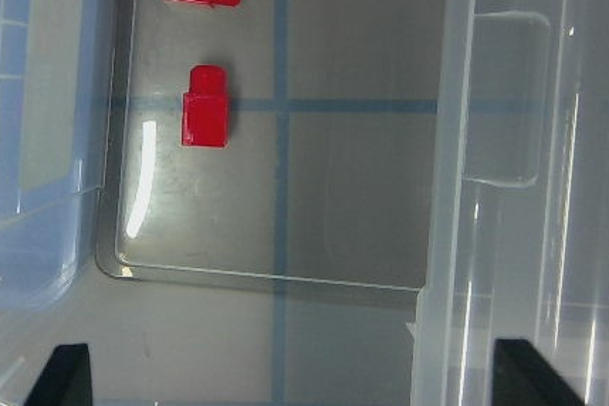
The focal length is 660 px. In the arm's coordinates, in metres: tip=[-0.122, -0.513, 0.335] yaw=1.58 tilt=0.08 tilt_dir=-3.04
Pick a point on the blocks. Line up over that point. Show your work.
Blocks: pixel (205, 104)
Going straight down, the gripper lands at: (260, 183)
Gap right in the image ~ -0.038 m
Gap up in the image ~ 0.059 m
Image right, in the arm's axes = (cos(yaw), sin(yaw)) = (cos(1.58), sin(1.58)) = (-0.009, 1.000)
Image up, in the arm's axes = (-sin(yaw), cos(yaw)) = (-1.000, -0.009)
Move = gap right * image right + gap up * image up = -0.038 * (-0.009, 1.000) + 0.059 * (-1.000, -0.009) = (-0.059, -0.039) m
Target = tip + move = (-0.122, -0.513) + (-0.059, -0.039) = (-0.181, -0.552) m
Distance to move = sqrt((-0.059)**2 + (-0.039)**2) = 0.071 m
Lined up before the move (within 0.02 m)? 0.071 >= 0.02, so no
